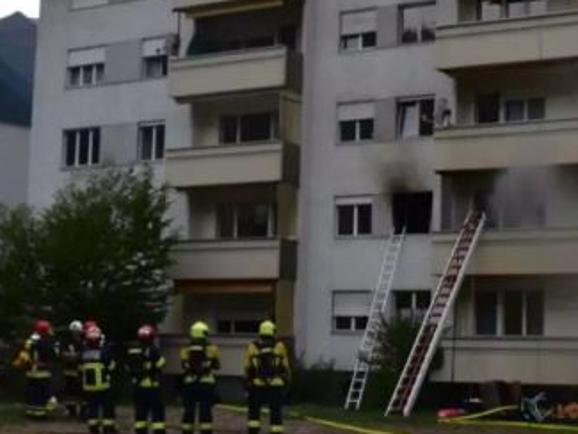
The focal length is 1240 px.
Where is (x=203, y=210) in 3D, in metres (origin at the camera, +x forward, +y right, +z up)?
(39.79, -2.62, 0.20)

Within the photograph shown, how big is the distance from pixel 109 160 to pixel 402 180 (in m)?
10.6

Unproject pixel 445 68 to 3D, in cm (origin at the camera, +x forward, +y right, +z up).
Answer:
(3387, 429, 410)

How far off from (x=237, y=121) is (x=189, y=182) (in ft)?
8.67

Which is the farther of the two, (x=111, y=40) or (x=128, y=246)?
(x=111, y=40)

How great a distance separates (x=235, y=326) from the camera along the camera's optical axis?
126ft

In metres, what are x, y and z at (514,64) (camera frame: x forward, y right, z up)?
(33.05, 6.09, 4.13)

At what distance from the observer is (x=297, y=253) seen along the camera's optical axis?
1478 inches

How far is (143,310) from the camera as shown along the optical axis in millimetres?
35726

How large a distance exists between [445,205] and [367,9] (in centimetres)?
688

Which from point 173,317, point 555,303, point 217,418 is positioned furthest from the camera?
point 173,317

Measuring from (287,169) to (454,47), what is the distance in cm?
668

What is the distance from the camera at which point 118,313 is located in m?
35.1

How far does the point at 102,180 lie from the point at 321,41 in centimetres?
768

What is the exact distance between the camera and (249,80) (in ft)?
124

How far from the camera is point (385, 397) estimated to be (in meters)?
32.3

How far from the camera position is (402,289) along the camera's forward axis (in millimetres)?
35250

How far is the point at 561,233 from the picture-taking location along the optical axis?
31.6m

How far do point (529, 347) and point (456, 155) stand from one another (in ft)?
18.3

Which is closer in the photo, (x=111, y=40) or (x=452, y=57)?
(x=452, y=57)

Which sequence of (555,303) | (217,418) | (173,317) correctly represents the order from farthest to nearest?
1. (173,317)
2. (555,303)
3. (217,418)

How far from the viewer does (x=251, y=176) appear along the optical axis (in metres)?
37.6
